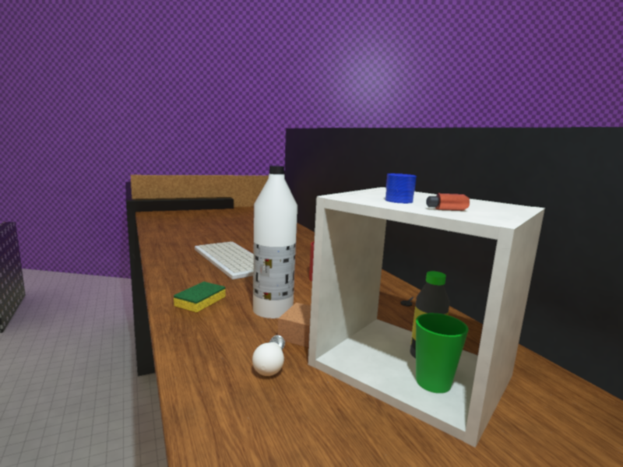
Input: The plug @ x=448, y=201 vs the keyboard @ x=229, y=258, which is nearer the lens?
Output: The plug
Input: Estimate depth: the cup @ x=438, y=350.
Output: ~0.546 m
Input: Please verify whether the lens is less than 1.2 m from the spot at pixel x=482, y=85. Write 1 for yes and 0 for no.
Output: 0
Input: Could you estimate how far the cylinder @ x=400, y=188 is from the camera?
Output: ~0.556 m
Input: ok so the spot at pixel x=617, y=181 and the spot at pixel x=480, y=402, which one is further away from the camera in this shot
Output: The spot at pixel x=617, y=181
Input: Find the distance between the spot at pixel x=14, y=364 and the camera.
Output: ~2.020 m
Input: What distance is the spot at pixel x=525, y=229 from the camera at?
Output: ~0.480 m
